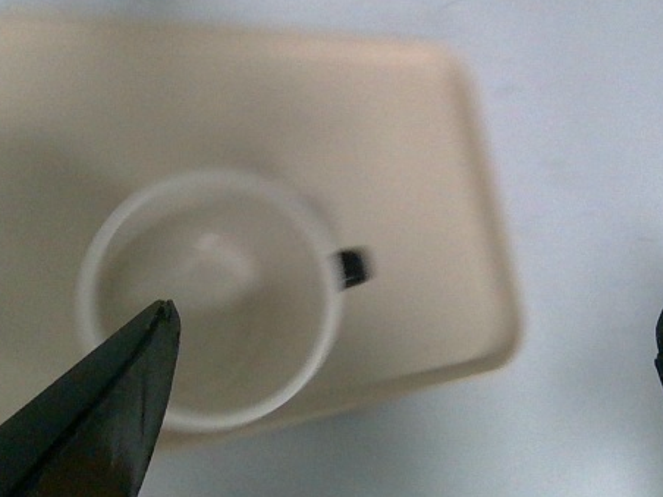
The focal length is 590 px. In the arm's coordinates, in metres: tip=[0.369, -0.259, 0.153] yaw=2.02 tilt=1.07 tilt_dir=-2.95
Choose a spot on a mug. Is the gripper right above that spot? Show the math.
Mug: pixel (210, 295)
Where the gripper would land: (207, 401)
Gap right in the picture ~ 0.011 m
Gap up in the picture ~ 0.059 m
Picture right, in the arm's axes = (cos(yaw), sin(yaw)) = (cos(2.02), sin(2.02)) = (-0.434, 0.901)
Picture up, in the arm's axes = (-sin(yaw), cos(yaw)) = (-0.901, -0.434)
Move = gap right * picture right + gap up * picture up = 0.011 * (-0.434, 0.901) + 0.059 * (-0.901, -0.434) = (-0.058, -0.016) m
New position = tip + move = (0.369, -0.259) + (-0.058, -0.016) = (0.311, -0.275) m
Distance to move = sqrt((-0.058)**2 + (-0.016)**2) = 0.060 m
Lined up (within 0.02 m)? 0.060 >= 0.02, so no
